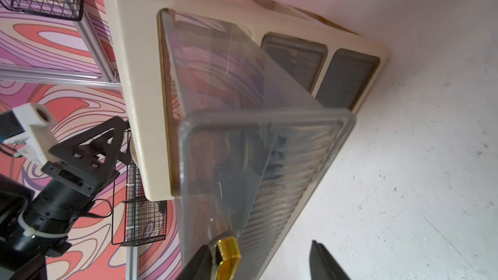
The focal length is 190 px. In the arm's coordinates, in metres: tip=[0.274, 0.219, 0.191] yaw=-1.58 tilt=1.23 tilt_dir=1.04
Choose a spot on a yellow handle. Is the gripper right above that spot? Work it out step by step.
Yellow handle: pixel (225, 267)
Where the gripper would land: (461, 212)
Gap right in the image ≈ -0.009 m
Gap up in the image ≈ -0.007 m
Image right, in the arm's axes = (cos(yaw), sin(yaw)) = (cos(-1.58), sin(-1.58)) = (-0.009, -1.000)
Image up, in the arm's axes = (-sin(yaw), cos(yaw)) = (1.000, -0.009)
Move = gap right × image right + gap up × image up = -0.009 × (-0.009, -1.000) + (-0.007) × (1.000, -0.009) = (-0.007, 0.009) m
Goal = tip + move = (0.274, 0.219) + (-0.007, 0.009) = (0.267, 0.228) m
Distance to move = √((-0.007)² + 0.009²) = 0.011 m
Lined up (within 0.02 m)? 0.011 < 0.02, so yes
